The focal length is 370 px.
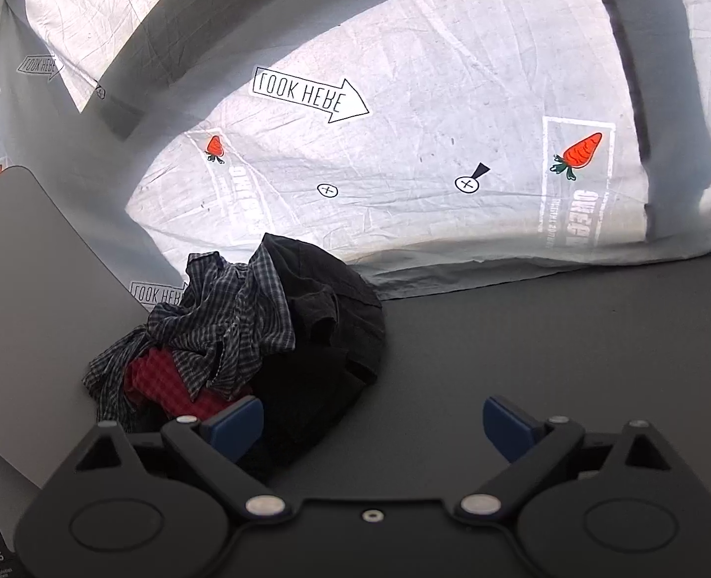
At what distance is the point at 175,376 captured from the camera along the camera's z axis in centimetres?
39.8

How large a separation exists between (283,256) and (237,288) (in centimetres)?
6.9

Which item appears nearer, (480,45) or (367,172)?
(480,45)

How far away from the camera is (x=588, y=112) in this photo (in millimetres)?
274

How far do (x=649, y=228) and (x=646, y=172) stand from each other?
0.07m

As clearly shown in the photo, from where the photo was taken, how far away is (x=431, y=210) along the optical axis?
1.440ft

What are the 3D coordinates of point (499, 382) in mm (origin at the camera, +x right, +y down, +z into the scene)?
(139, 90, 331)

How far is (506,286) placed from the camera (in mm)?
422

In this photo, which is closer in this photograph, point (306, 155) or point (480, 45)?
point (480, 45)

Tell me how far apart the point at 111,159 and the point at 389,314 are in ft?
1.69

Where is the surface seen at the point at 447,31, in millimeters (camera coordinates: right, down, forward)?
(80, -239, 271)

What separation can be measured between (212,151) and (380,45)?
0.27 m

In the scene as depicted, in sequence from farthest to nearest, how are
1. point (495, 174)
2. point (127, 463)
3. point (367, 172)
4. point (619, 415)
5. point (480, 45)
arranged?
point (367, 172)
point (495, 174)
point (480, 45)
point (619, 415)
point (127, 463)

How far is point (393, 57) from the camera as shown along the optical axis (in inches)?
12.15

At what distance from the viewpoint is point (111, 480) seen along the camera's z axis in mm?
54

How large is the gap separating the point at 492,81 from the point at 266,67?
0.24 metres

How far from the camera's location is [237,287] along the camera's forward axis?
0.43 metres

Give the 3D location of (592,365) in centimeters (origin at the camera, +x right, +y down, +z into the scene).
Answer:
(21.9, 6.9, 28.6)

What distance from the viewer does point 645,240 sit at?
0.33 m

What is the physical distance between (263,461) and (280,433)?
3.8cm

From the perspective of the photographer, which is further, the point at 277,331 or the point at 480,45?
the point at 277,331

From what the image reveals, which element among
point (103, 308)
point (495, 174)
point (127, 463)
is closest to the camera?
point (127, 463)

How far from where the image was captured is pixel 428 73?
0.31m
